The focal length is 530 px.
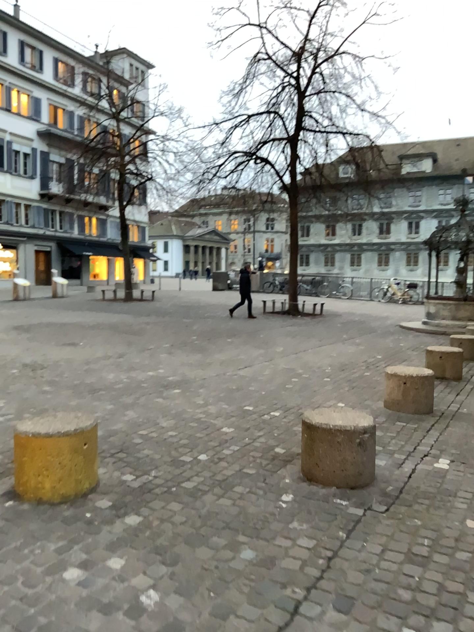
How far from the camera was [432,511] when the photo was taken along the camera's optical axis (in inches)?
121

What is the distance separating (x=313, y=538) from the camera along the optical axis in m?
2.73

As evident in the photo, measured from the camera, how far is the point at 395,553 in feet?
8.51

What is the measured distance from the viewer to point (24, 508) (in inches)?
118

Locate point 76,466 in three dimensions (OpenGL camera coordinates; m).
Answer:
(-0.94, -0.93, -3.10)

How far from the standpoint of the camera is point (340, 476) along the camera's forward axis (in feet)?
11.0

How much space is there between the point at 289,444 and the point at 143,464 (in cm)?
117

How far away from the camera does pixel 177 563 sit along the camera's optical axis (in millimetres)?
2496

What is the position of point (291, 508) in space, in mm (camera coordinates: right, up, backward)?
(322, -1161, -3068)

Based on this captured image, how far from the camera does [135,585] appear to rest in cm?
231

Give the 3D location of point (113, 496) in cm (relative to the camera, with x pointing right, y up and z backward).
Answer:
(-74, -113, -318)

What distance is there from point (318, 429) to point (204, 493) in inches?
32.3

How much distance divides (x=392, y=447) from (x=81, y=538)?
100 inches

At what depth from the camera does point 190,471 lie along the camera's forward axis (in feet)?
11.8

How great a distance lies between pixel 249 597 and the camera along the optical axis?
88.0 inches
